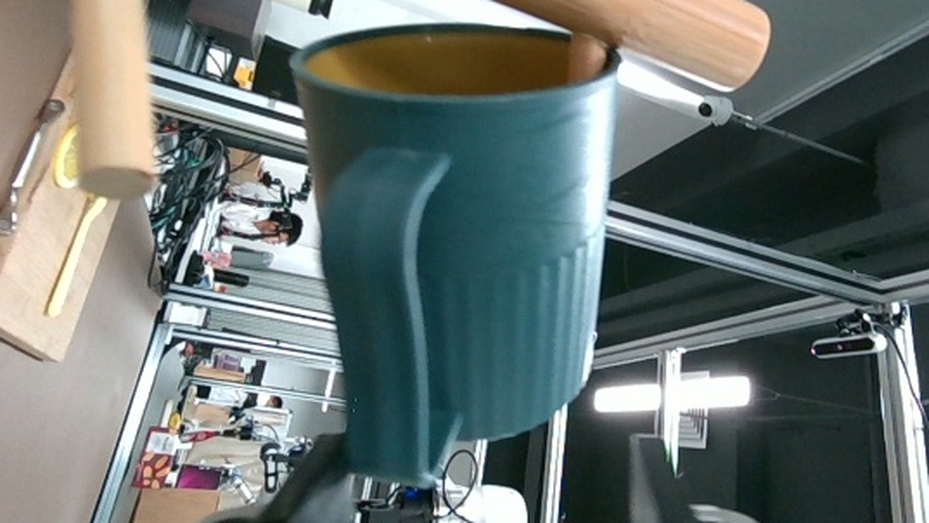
[INFO] the teal cup max extent: 11 centimeters
[INFO] the teal cup or the light wooden board @ x=18, y=267 nearer camera: The teal cup
[INFO] Distance (the teal cup @ x=459, y=156, the light wooden board @ x=18, y=267): 57 centimeters
